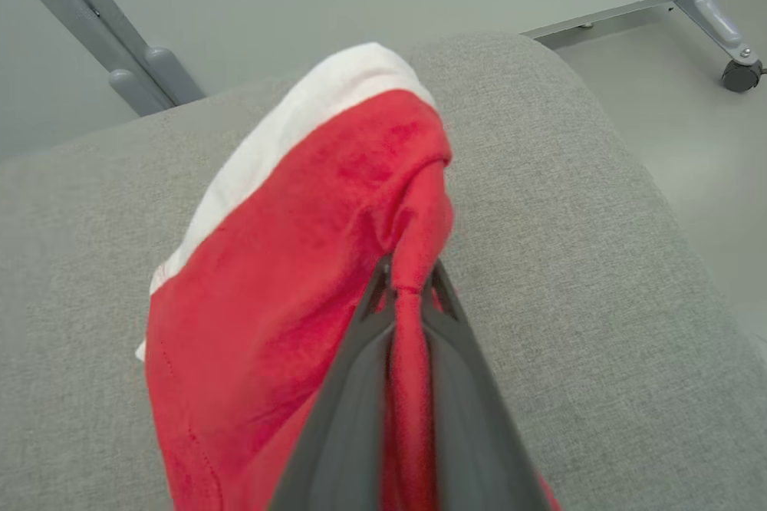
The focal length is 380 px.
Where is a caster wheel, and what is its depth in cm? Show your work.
Location: (744, 73)
Endpoints: (722, 76), (760, 77)
Size in pixels = sqrt((760 - 722)^2 + (77 - 76)^2) = 38 px
Real size ≈ 6.2 cm
Depth = focal length * real size / size in pixels = 380 * 6.2 / 38 = 62.0 cm
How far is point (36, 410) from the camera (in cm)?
17.2
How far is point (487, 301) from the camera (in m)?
0.18
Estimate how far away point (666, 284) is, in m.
0.17
